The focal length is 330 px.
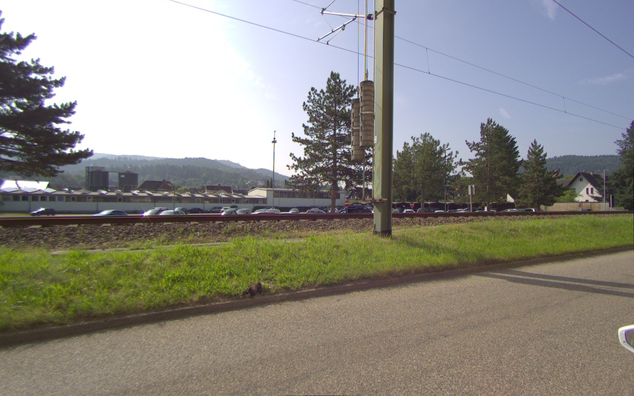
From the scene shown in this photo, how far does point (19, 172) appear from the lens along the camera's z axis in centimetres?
2220

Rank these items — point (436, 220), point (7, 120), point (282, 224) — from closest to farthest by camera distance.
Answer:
point (282, 224)
point (436, 220)
point (7, 120)

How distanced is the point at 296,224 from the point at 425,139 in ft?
91.7

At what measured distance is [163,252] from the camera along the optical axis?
18.1 ft

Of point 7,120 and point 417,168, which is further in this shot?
point 417,168

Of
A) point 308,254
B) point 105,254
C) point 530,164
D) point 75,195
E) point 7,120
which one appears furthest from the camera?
point 75,195

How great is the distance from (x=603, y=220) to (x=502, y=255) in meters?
9.73

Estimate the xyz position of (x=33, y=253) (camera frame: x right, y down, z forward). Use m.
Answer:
(-4.38, 0.78, 4.97)

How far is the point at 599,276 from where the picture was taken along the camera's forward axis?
22.3ft

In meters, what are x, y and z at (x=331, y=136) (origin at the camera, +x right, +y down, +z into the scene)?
(1.05, -5.54, 29.40)

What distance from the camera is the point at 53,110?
61.8ft

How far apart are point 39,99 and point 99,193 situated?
7099cm

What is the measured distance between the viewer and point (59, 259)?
477 cm

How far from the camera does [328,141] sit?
2856cm

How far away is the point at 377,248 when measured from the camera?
7.40 metres

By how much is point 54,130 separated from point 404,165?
29188 mm

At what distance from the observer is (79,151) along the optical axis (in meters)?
20.7

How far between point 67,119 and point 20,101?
341 cm

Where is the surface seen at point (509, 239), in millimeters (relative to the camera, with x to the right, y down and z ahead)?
(5485, 1087, 9378)

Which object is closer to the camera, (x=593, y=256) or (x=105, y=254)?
(x=105, y=254)

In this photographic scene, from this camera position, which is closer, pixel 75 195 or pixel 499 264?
pixel 499 264

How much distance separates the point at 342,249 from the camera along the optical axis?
276 inches

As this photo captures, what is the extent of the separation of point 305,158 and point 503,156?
2584 cm
